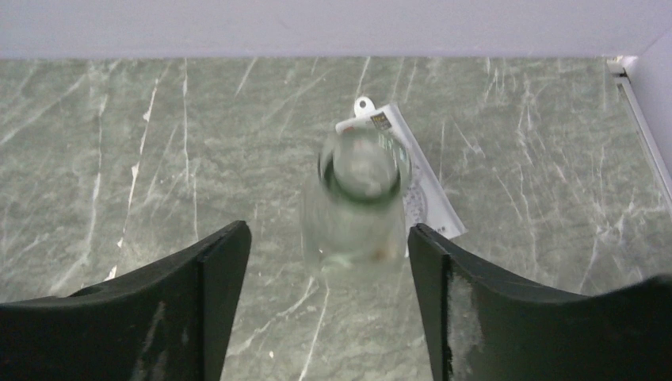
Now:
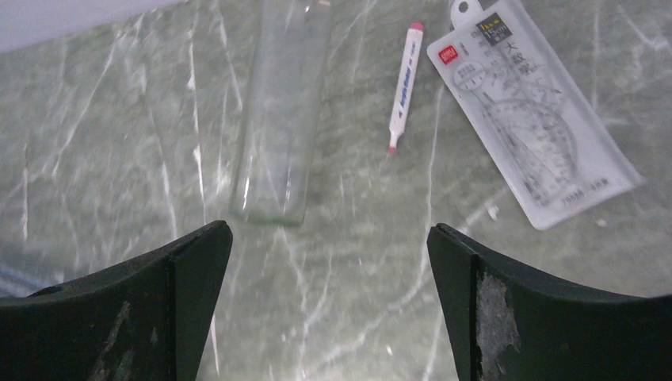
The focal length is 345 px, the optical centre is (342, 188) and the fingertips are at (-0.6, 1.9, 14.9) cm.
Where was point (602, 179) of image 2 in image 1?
[442, 227]
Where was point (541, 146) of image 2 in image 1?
[405, 200]
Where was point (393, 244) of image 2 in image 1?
[289, 261]
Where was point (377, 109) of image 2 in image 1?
[294, 159]
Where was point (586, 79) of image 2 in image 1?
[436, 163]
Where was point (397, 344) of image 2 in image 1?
[279, 348]
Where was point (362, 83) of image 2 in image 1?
[286, 140]
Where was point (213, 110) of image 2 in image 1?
[160, 139]
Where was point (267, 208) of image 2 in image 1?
[186, 220]
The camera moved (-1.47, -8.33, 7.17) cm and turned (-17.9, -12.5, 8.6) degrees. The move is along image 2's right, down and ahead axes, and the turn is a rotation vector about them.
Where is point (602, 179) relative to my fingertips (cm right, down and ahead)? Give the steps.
In image 1: (442, 227)
Lens distortion: small
Without the rotation = (442, 227) rotated by (17.9, 12.5, -8.6) degrees = (531, 93)
Parallax in y = 93 - 179 = -86 px
Pixels from centre = 93 - 188 = -95 px
Depth = (focal length · move down - pixels from centre · move ahead) / parallax = (345 · (-8.33) - (-95) · 7.17) / (-86) = (-2873.85 - (-681.15)) / (-86) = -2192.7 / (-86) = 25.5 cm
Right of the camera ≈ 19.5 cm
Down from the camera ≈ -0.7 cm
Offset = (right, down, depth) - fingertips = (19.5, -0.7, 25.5) - (-0.6, 1.9, 14.9) = (20.1, -2.6, 10.6) cm
Between the fingers? no
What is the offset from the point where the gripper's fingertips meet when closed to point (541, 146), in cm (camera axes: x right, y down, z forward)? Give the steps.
In image 1: (405, 200)
Lens distortion: small
Without the rotation = (405, 200) rotated by (17.9, 12.5, -8.6) degrees = (485, 69)
Parallax in y = 69 - 146 = -77 px
Pixels from centre = 69 - 188 = -119 px
Depth = (focal length · move down - pixels from centre · move ahead) / parallax = (345 · (-8.33) - (-119) · 7.17) / (-77) = (-2873.85 - (-853.23)) / (-77) = -2020.62 / (-77) = 26.2 cm
Right of the camera ≈ 15.3 cm
Down from the camera ≈ -3.2 cm
Offset = (right, down, depth) - fingertips = (15.3, -3.2, 26.2) - (-0.6, 1.9, 14.9) = (15.9, -5.1, 11.3) cm
Between the fingers? no
